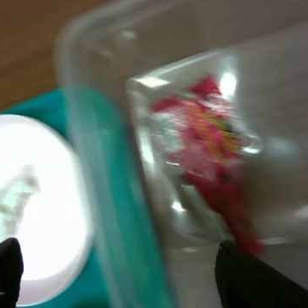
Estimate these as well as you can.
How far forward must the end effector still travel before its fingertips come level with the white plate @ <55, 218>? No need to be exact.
about 0.15 metres
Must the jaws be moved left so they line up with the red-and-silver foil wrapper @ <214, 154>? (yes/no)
no
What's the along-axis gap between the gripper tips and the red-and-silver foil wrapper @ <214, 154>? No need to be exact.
about 0.13 metres
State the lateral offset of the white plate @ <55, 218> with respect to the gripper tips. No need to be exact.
left 0.06 metres
